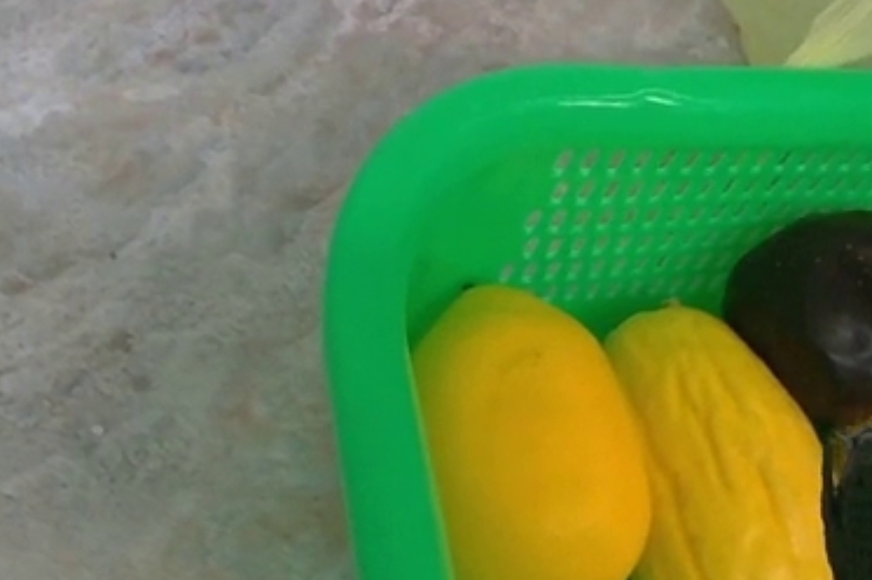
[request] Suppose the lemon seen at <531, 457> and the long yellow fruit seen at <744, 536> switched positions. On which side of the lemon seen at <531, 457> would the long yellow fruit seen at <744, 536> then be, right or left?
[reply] left
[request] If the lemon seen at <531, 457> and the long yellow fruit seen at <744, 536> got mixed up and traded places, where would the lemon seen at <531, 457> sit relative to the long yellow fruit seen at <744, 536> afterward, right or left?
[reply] right
